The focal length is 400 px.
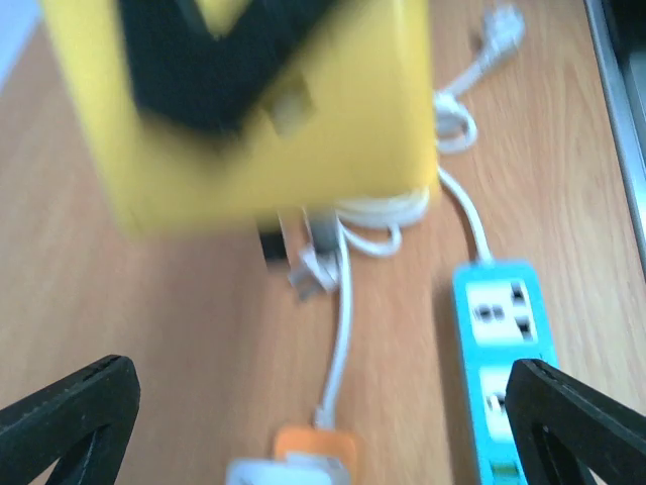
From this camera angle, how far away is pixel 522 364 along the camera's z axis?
8.8cm

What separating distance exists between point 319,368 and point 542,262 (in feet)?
0.561

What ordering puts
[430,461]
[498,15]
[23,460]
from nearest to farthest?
1. [23,460]
2. [430,461]
3. [498,15]

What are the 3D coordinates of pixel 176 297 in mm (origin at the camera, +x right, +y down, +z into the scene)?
(-121, 49, 332)

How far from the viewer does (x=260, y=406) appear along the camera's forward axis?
27.7 centimetres

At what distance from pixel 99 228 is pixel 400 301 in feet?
0.986

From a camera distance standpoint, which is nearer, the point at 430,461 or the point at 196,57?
the point at 196,57

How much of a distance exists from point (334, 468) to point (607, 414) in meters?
0.176

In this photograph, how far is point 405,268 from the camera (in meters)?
0.293

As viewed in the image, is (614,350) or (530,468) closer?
(530,468)

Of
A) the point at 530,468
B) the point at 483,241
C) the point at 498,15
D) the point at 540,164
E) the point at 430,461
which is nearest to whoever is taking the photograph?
the point at 530,468

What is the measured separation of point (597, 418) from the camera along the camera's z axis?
6.5 centimetres

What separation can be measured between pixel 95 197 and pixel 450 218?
13.88 inches

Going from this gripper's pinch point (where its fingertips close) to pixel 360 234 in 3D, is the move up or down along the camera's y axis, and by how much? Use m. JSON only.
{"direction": "up", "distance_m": 0.037}

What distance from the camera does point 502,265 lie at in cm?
24.7

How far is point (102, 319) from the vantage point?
13.46 inches

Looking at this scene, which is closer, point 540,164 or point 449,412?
point 449,412

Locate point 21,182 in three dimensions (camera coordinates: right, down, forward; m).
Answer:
(-0.345, -0.066, 0.453)

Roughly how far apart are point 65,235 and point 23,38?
1.365ft

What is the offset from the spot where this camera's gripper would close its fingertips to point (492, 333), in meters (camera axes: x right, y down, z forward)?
(0.101, 0.022, 0.136)

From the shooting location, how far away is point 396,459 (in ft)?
0.795

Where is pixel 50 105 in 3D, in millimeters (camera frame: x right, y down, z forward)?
(-348, -173, 506)

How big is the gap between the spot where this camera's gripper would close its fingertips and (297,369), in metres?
0.196

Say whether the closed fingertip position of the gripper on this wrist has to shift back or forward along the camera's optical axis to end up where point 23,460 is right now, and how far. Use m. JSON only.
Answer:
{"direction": "back", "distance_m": 0.034}

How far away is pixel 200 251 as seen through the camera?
0.346m

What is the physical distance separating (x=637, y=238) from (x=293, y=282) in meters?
0.240

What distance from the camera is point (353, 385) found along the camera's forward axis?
26.7 centimetres
